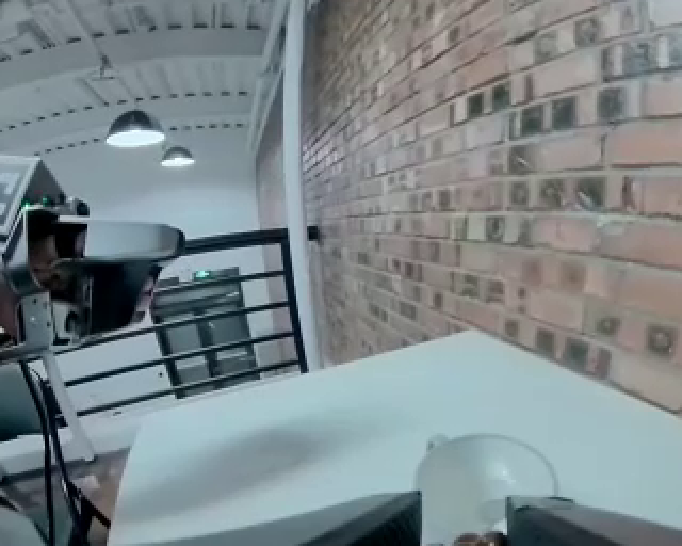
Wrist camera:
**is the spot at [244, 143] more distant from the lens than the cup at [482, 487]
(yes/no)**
yes

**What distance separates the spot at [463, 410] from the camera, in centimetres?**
34.9 cm, roughly.

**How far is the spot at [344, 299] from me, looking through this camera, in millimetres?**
I'd say 1596 mm.

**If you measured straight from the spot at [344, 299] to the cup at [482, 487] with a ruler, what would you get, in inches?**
The distance is about 57.3 in.

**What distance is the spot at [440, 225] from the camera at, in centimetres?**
About 73.0 cm.

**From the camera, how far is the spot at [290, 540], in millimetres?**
Roughly 66 mm from the viewpoint.

